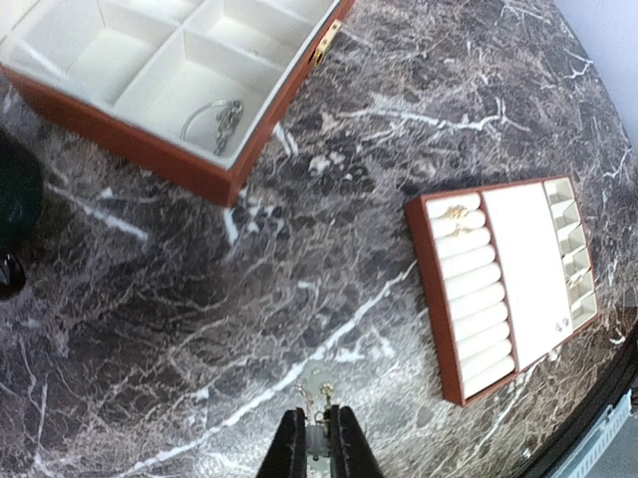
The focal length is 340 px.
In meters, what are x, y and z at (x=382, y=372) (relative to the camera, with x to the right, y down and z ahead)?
(0.049, 0.091, 0.221)

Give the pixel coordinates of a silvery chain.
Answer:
(224, 127)

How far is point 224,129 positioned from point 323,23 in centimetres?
9.4

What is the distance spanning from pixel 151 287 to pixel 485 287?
229 millimetres

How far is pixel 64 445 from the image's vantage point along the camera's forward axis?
15.6 cm

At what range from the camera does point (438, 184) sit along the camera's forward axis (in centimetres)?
25.8

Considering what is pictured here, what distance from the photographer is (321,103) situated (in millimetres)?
242

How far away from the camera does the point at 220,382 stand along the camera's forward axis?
0.193 m

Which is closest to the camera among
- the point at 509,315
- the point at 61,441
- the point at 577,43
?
the point at 61,441

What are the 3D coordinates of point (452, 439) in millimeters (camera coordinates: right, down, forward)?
(114, 160, 227)

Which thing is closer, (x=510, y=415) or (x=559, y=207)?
(x=510, y=415)

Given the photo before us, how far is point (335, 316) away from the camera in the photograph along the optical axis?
0.219m

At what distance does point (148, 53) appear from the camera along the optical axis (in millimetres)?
206

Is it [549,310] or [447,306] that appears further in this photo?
[549,310]

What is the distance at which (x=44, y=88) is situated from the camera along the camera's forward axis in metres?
0.136

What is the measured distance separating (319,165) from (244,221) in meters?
0.065

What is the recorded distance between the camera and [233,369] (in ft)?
0.644

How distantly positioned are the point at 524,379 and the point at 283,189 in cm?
27.1
